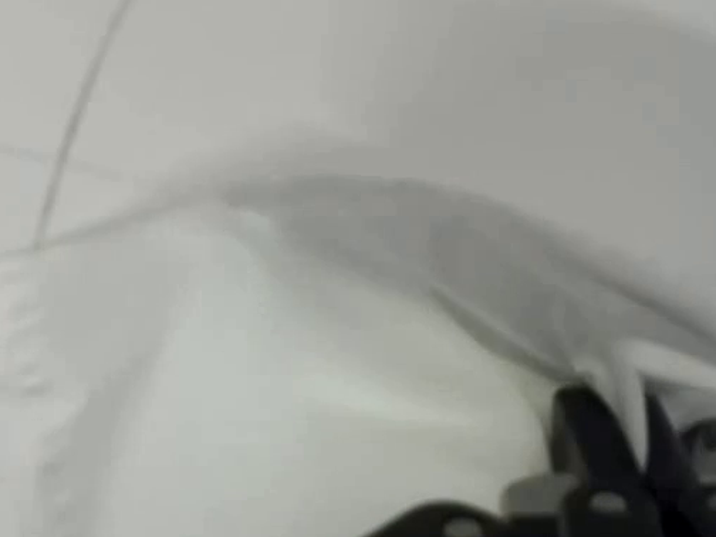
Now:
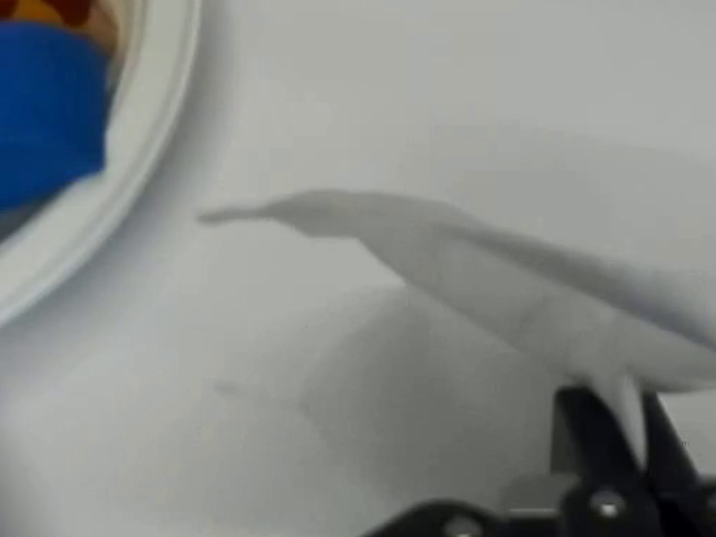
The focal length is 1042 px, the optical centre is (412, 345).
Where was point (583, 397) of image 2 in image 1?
on the gripper
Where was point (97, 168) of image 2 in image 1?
out of view
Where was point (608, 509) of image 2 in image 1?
on the gripper
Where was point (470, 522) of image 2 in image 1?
on the gripper
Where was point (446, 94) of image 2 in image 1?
out of view
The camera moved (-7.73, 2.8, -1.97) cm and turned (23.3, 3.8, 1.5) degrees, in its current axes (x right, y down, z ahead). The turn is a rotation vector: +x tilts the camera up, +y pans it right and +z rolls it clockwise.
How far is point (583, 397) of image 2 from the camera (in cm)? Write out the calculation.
Same point in image 1: it moves with the camera, so can't triangulate
Depth by eye: about 16.4 cm
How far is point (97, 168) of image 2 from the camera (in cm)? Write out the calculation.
Same point in image 1: out of view, so can't triangulate
Depth by eye: about 19.7 cm
